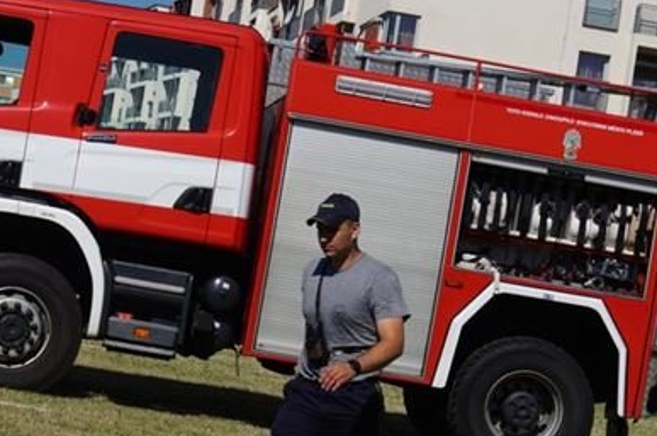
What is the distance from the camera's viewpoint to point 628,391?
1349 cm

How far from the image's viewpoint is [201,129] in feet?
43.8

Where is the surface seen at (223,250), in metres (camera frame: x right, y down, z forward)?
(-0.83, 0.25, 13.34)

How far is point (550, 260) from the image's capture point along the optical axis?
13636mm

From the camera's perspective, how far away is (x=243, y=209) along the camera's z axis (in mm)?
13281

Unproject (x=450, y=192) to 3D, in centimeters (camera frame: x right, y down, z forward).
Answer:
(95, -20, 1330)

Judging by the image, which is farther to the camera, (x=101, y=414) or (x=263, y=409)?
(x=263, y=409)

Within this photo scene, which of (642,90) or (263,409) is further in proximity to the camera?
(263,409)

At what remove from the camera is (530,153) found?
13402 millimetres

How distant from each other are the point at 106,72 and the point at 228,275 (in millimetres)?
1886

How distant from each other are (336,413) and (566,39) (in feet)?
166

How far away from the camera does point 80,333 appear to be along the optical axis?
13.5m

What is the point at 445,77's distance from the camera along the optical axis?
1362cm

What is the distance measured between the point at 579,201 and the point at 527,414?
1750mm

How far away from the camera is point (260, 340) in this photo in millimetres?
13170

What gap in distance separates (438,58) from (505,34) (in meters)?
43.3

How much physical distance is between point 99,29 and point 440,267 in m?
3.27

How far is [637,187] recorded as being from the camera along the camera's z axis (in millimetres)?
13585

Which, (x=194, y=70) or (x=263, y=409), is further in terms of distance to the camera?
(x=263, y=409)

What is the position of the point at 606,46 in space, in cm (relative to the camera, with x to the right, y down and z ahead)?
(934, -576, 5751)

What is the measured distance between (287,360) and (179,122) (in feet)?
6.74
